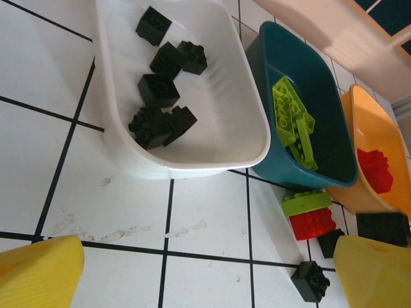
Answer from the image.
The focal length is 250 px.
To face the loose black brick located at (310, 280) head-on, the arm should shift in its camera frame down.
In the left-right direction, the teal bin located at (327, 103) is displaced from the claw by 19.6 cm to the right.
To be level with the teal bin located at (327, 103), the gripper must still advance 33.5 cm.
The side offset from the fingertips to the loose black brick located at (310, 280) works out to 11.5 cm to the right.
